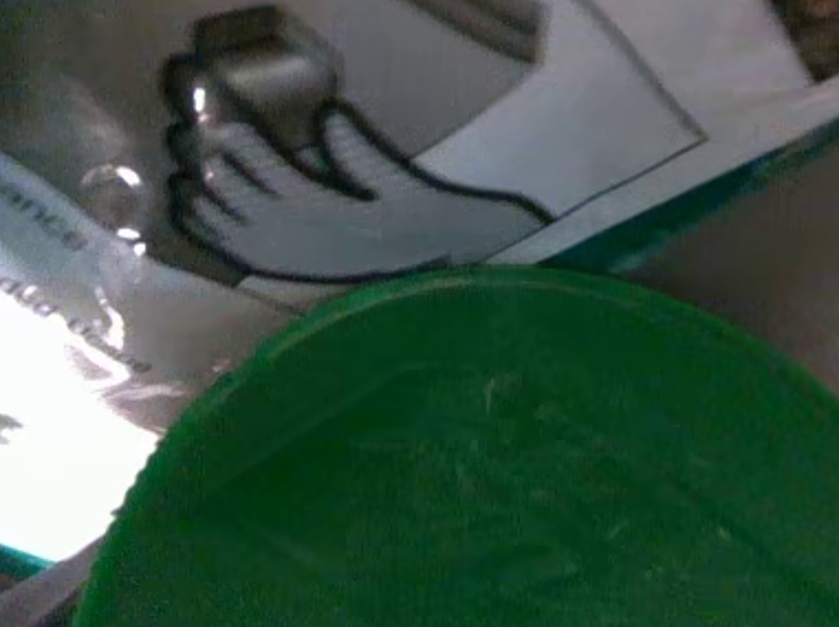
### So how far away from us is the green lid at (514, 474) in this picture? (Unit: m)
0.061

### gripper cam: up or down to line up with the green lid at (514, 474)?
up

### Relative to my fingertips, how far to the side is the green lid at (514, 474)? (Unit: m) Use signs: + is right.
0.003

